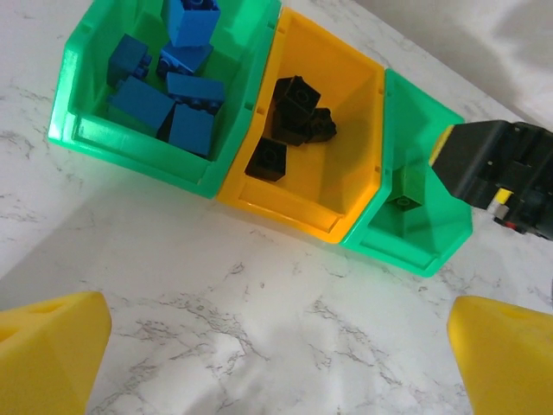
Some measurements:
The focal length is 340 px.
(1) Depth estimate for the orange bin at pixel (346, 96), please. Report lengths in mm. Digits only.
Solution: 367
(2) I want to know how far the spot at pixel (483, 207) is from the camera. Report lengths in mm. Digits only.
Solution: 241
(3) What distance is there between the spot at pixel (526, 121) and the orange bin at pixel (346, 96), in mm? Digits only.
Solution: 541
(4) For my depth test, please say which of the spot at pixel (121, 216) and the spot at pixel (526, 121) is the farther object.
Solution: spot at pixel (526, 121)
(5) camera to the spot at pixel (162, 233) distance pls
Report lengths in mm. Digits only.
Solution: 269
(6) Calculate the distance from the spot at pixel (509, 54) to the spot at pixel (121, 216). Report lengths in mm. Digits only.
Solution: 642
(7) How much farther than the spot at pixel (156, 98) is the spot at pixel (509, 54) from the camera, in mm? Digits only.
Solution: 293
